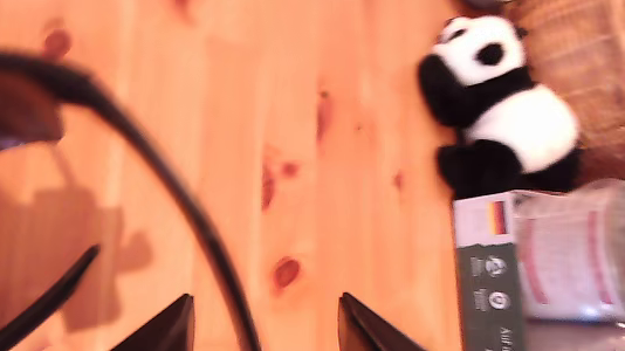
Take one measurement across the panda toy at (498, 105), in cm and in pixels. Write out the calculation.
True size ~ 14.8 cm
Endpoints: (478, 17), (518, 187)
Size in the image = sqrt((518 - 478)**2 + (187 - 17)**2) = 175 px
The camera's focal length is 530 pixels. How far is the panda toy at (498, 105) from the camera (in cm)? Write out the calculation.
Depth = focal length * true size / size in the image = 530 * 14.8 / 175 = 44.8 cm
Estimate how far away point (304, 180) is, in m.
0.362
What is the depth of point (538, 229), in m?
0.406
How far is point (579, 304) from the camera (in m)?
0.382
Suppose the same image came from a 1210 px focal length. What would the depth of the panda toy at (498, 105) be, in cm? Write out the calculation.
Depth = focal length * true size / size in the image = 1210 * 14.8 / 175 = 102.3 cm
